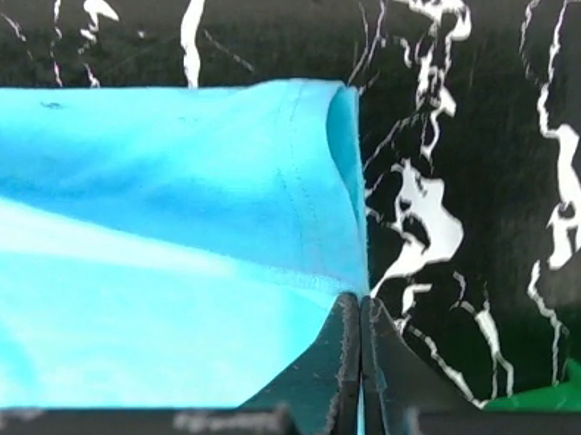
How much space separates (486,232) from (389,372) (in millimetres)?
130

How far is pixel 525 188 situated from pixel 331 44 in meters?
0.090

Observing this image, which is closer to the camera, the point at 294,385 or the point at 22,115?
the point at 294,385

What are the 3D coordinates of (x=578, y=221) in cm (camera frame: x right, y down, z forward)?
(10.7, 0.1, 20.3)

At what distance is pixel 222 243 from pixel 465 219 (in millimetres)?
91

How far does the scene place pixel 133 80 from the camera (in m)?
0.229

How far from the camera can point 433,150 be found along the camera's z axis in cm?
21.1

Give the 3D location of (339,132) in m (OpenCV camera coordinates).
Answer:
(0.017, -0.029, 0.200)

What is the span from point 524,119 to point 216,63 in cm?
11.7

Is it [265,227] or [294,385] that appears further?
[265,227]

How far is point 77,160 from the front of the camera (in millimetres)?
228

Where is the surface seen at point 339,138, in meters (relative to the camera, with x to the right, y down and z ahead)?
(0.017, -0.027, 0.200)

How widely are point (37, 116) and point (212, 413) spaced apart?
0.216 m

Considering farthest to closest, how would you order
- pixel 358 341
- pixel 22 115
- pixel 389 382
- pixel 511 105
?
pixel 22 115
pixel 511 105
pixel 358 341
pixel 389 382

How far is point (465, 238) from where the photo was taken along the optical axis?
210mm

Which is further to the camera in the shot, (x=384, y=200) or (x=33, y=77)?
(x=33, y=77)

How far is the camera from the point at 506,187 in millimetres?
207

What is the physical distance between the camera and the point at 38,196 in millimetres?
236

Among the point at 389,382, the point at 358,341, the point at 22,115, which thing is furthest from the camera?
the point at 22,115

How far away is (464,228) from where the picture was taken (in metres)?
0.210

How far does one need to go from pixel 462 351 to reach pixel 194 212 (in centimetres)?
11.3

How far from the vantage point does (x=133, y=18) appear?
229 mm

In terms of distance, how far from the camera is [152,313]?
0.728 feet
